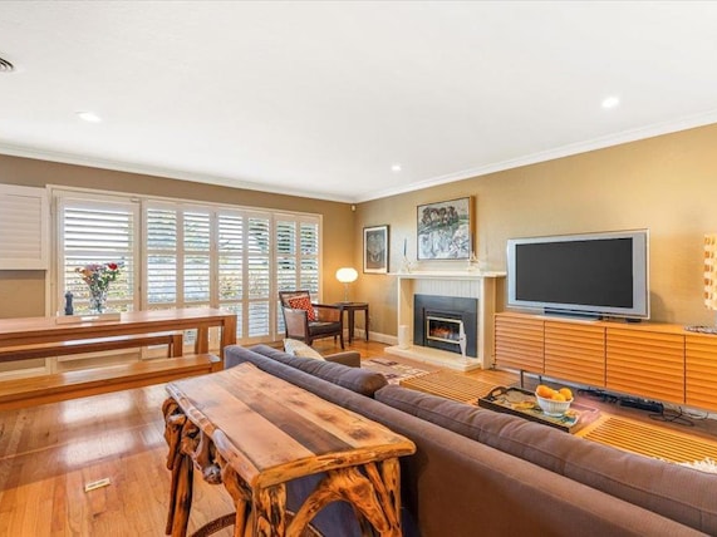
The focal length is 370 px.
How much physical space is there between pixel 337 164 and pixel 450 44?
8.56ft

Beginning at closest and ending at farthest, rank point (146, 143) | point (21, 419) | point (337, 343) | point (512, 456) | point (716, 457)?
point (512, 456)
point (716, 457)
point (21, 419)
point (146, 143)
point (337, 343)

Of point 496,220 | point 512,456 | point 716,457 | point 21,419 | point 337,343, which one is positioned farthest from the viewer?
point 337,343

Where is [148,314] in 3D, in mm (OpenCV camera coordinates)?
(-1723, 378, 3115)

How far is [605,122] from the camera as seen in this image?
315cm

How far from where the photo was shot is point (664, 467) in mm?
814

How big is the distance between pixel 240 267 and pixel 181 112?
2.83 metres

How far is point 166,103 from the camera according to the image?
2879 mm

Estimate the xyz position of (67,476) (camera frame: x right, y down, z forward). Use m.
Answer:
(-1.70, 1.22, 2.23)

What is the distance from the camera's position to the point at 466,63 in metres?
2.27

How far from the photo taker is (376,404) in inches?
50.5

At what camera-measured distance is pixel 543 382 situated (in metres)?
3.88

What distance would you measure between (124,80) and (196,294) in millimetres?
3150

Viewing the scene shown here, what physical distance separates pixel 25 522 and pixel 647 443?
354cm

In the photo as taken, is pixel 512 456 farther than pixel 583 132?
No

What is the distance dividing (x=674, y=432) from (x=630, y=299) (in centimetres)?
106

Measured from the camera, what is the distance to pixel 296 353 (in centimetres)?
230

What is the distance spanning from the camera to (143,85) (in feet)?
8.56

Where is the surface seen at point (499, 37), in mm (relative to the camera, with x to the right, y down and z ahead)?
(768, -1262, 2003)

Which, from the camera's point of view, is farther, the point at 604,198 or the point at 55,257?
the point at 55,257

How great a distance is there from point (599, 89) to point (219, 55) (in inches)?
100

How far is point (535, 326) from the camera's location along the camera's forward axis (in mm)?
3615

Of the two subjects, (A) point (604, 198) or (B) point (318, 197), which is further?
(B) point (318, 197)
